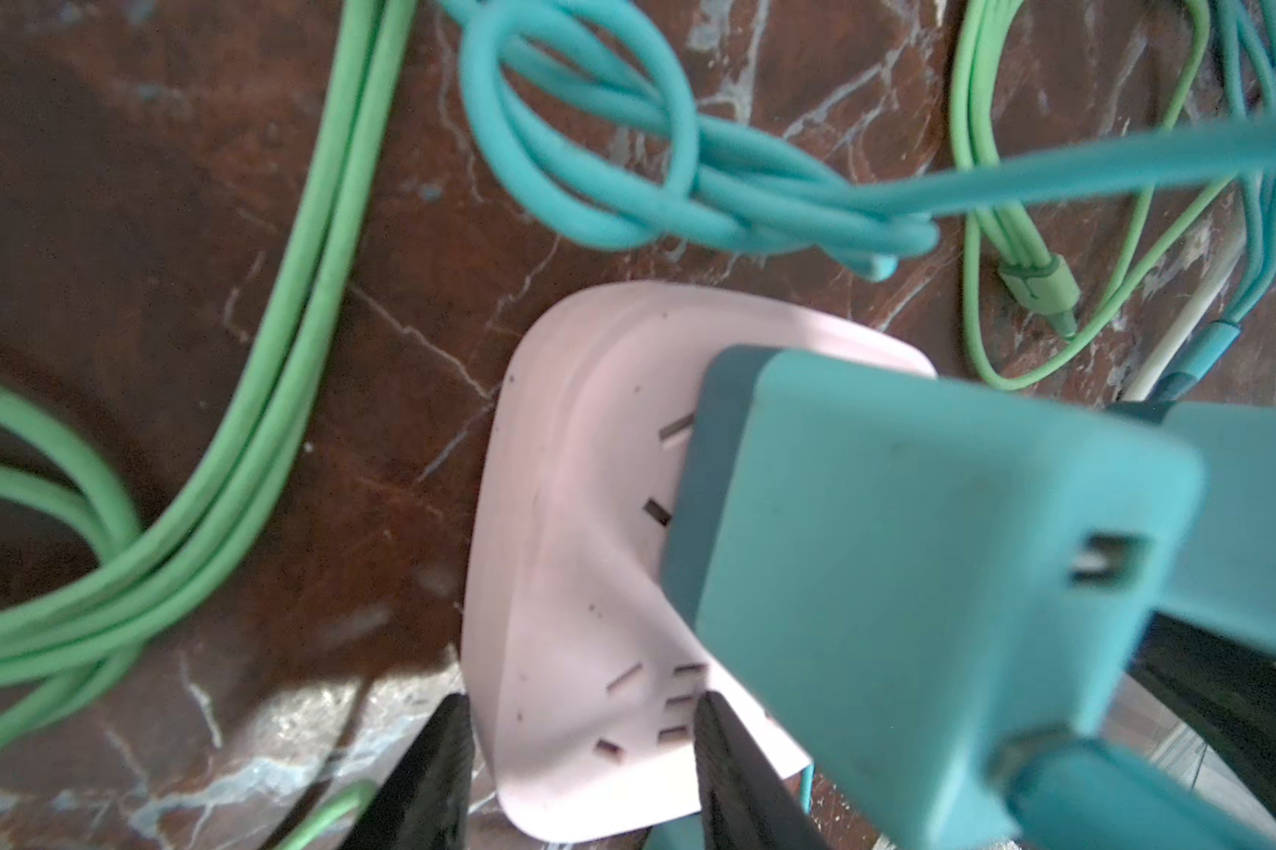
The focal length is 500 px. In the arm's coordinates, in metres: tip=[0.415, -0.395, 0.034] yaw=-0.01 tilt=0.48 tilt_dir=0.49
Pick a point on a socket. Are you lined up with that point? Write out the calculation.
Socket: at (585, 666)
Going straight down, the gripper lands at: (580, 724)
Error right in the image: about -0.003 m
Error up in the image: about 0.018 m
Image right, in the arm's axes = (cos(yaw), sin(yaw)) = (cos(-0.01), sin(-0.01)) = (1.000, -0.010)
Image up, in the arm's axes = (-sin(yaw), cos(yaw)) = (0.010, 1.000)
Move = error right * image right + error up * image up = -0.003 * (1.000, -0.010) + 0.018 * (0.010, 1.000) = (-0.003, 0.018) m
New position = tip + move = (0.415, -0.395) + (-0.003, 0.018) = (0.412, -0.377) m
Distance to move = sqrt((-0.003)^2 + 0.018^2) = 0.018 m
Lined up (within 0.02 m)? 0.018 < 0.02, so yes
